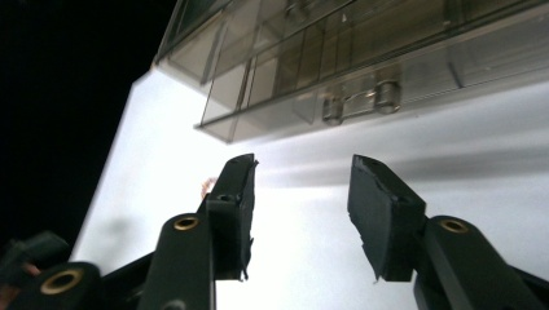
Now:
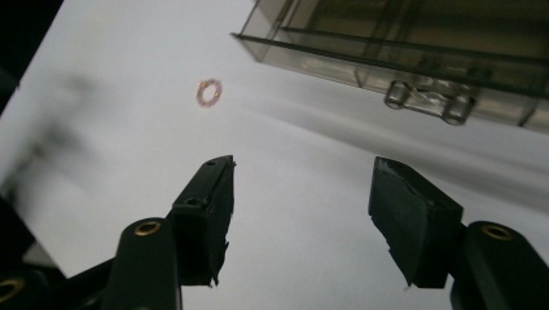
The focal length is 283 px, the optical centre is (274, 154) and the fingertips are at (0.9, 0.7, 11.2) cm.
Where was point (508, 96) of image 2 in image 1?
[423, 56]
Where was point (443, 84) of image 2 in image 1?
[364, 79]
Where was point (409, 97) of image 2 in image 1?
[343, 109]
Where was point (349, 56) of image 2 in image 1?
[284, 95]
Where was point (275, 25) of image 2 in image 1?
[236, 108]
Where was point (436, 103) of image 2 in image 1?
[366, 101]
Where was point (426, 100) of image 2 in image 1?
[356, 103]
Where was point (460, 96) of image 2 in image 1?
[381, 83]
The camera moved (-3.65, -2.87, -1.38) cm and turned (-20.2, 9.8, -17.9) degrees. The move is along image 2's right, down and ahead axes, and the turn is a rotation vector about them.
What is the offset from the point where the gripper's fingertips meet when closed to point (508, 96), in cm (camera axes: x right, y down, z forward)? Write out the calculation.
In image 1: (423, 56)
Lens distortion: small
Corrected for the turn = (423, 56) rotated by (20.2, -9.8, 17.9) degrees = (425, -7)
Disparity in y = -7 - 96 = -103 px
Pixels from centre = -7 - 154 = -161 px
Depth = (focal length * move down - pixels from centre * move ahead) / disparity = (283 * (-2.87) - (-161) * (-1.38)) / (-103) = (-812.21 - 222.18) / (-103) = -1034.39 / (-103) = 10.0 cm
Right of the camera = (x - centre x) * depth / focal length = (508 - 274) * 10.0 / 283 = 8.3 cm
Down from the camera = (y - centre y) * depth / focal length = (96 - 154) * 10.0 / 283 = -2.0 cm
Offset = (right, down, depth) - fingertips = (8.3, -2.0, 10.0) - (0.9, 0.7, 11.2) = (7.4, -2.7, -1.2) cm
Would the fingertips close on that exact spot? no
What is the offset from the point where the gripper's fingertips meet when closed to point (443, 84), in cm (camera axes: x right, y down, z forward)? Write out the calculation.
In image 1: (364, 79)
Lens distortion: small
Corrected for the turn = (364, 79) rotated by (20.2, -9.8, 17.9) degrees = (360, -6)
Disparity in y = -6 - 84 = -90 px
Pixels from centre = -6 - 154 = -160 px
Depth = (focal length * move down - pixels from centre * move ahead) / disparity = (283 * (-2.87) - (-160) * (-1.38)) / (-90) = (-812.21 - 220.8) / (-90) = -1033.01 / (-90) = 11.5 cm
Right of the camera = (x - centre x) * depth / focal length = (443 - 274) * 11.5 / 283 = 6.9 cm
Down from the camera = (y - centre y) * depth / focal length = (84 - 154) * 11.5 / 283 = -2.8 cm
Offset = (right, down, depth) - fingertips = (6.9, -2.8, 11.5) - (0.9, 0.7, 11.2) = (6.0, -3.5, 0.3) cm
Would the fingertips close on that exact spot? no
